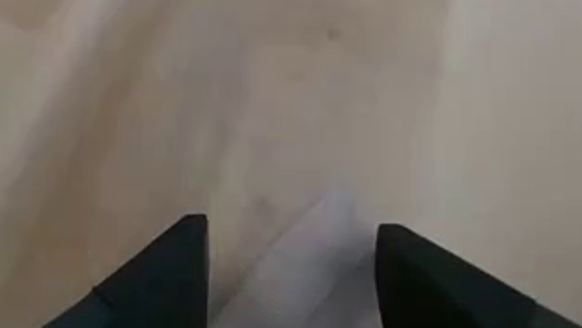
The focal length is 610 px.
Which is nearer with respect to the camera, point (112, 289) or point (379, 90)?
point (112, 289)

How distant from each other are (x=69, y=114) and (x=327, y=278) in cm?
6.0

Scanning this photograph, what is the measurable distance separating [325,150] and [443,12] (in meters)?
0.053

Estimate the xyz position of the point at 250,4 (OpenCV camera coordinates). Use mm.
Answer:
(-10, -38, 141)

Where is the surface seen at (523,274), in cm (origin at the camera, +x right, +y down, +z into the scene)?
(4.7, 2.3, 13.0)

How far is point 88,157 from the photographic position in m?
0.115

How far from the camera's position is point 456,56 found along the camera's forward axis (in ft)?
0.490

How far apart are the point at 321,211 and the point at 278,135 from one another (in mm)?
19

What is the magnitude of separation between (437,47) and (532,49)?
1.05 inches

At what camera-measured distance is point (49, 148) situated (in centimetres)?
11.4

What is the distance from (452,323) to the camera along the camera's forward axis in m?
0.079

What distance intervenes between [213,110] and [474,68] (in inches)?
2.60

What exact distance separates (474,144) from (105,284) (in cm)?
9.4

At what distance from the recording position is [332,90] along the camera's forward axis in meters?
0.137

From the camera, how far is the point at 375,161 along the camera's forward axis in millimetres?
132

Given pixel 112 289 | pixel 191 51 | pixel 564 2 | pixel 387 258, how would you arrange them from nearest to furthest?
1. pixel 112 289
2. pixel 387 258
3. pixel 191 51
4. pixel 564 2

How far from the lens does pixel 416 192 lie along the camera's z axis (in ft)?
0.430

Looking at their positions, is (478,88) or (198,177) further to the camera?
(478,88)

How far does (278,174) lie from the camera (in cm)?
12.5

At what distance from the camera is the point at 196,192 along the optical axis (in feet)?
0.388

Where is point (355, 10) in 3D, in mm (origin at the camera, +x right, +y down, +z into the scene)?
(15, -38, 148)

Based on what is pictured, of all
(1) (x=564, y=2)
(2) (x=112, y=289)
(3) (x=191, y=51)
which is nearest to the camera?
(2) (x=112, y=289)
